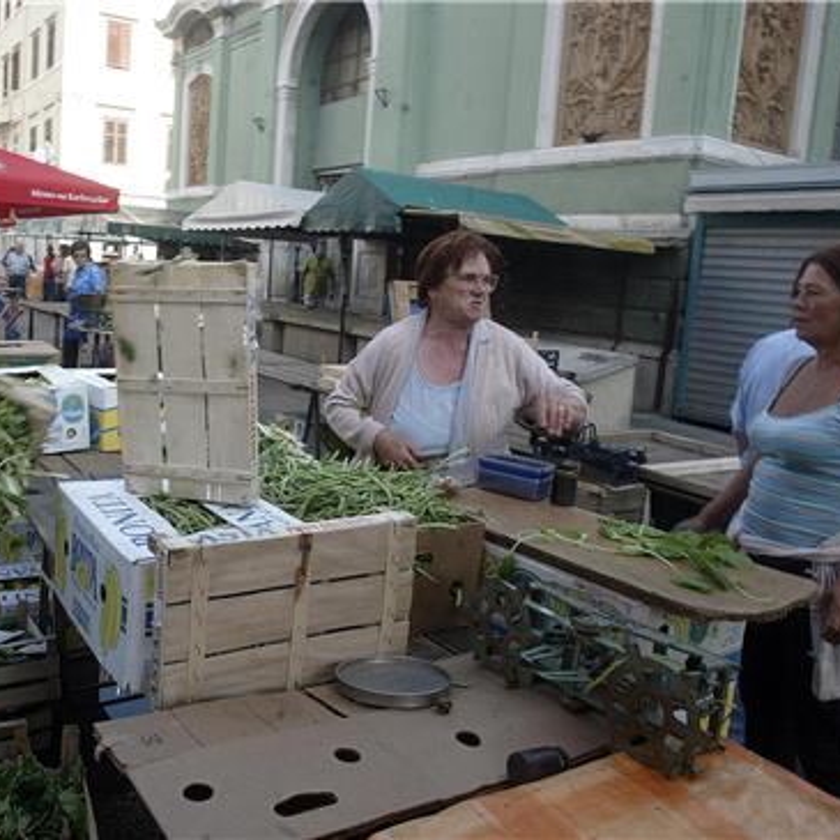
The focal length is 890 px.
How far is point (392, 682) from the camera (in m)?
2.16
